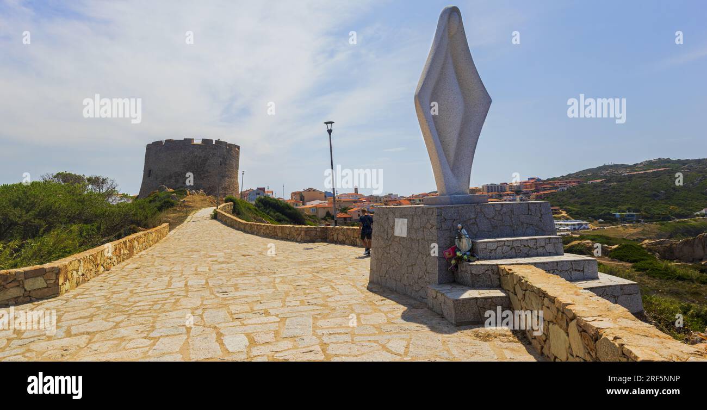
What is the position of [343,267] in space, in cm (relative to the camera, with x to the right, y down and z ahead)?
(-21, 135, 768)

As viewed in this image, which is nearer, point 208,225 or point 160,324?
point 160,324

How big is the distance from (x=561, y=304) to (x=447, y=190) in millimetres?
2899

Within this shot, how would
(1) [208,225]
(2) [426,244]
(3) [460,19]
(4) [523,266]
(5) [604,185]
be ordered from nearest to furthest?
1. (4) [523,266]
2. (2) [426,244]
3. (3) [460,19]
4. (1) [208,225]
5. (5) [604,185]

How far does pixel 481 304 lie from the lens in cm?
376

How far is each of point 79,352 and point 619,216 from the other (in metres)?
50.7

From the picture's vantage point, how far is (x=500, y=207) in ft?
16.4

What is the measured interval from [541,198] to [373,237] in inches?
1913

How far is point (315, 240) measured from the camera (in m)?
13.0

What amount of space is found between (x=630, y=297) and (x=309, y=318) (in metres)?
3.55

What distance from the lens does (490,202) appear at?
5191 mm

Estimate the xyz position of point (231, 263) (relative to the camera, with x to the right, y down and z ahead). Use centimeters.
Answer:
(-292, 140, 849)

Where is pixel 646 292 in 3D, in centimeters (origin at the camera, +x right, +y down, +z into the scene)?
(1379, 414, 1670)

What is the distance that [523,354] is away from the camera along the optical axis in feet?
9.89

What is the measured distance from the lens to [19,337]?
3.65m

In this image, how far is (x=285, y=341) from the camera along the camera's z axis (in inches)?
133

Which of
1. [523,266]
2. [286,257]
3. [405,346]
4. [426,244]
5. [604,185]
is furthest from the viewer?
[604,185]

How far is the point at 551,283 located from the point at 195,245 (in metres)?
12.0

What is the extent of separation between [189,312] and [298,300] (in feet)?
4.56

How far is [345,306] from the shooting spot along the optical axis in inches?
183

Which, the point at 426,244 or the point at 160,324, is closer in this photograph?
the point at 160,324

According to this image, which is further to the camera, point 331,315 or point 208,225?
point 208,225

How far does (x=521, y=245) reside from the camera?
4.56 m
